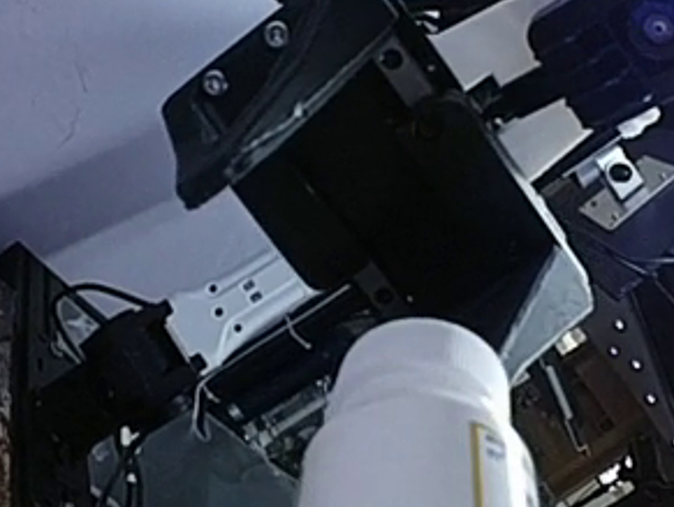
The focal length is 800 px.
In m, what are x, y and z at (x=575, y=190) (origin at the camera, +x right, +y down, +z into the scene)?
(0.288, -0.073, 0.930)

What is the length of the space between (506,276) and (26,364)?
0.533m

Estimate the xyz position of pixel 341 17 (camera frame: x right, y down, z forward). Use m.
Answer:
(0.001, -0.055, 0.180)

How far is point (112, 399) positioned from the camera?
22.81 inches

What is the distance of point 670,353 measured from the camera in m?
6.047

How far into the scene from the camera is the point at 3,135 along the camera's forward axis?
0.695 meters

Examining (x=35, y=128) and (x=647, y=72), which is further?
(x=35, y=128)

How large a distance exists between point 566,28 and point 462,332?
0.101m

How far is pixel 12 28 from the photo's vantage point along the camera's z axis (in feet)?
2.090

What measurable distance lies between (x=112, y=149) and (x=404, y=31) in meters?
0.578

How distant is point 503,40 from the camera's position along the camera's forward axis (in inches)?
9.64

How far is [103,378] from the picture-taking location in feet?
1.898

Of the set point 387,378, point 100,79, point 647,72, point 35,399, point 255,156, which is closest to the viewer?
point 387,378

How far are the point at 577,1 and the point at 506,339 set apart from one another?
8.5cm

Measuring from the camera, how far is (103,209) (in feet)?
2.555

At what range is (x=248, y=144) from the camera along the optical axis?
147 mm

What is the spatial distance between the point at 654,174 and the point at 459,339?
2.792 ft

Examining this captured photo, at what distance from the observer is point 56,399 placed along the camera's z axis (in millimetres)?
601

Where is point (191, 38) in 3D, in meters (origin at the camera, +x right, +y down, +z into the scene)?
(-0.134, -0.193, 0.694)

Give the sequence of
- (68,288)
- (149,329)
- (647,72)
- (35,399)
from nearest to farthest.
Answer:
(647,72), (149,329), (35,399), (68,288)

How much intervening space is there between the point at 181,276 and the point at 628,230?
1.626 feet

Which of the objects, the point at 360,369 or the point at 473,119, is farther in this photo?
the point at 473,119

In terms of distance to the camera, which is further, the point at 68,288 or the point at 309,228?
the point at 68,288
